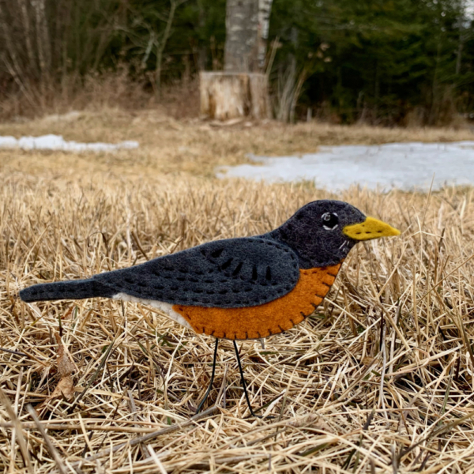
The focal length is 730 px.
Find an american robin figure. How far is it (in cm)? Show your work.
Location: (238, 276)
Endpoints: (26, 301), (399, 231)
Size in pixels = √((399 - 26)² + (301 - 231)²) = 380 px
Real size ≈ 16.0 cm
Distance = focal length · real size / size in pixels = 730 · 16.0 / 380 = 30.7 cm
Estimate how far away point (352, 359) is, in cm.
36.3
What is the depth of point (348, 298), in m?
0.400
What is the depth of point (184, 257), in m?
0.306
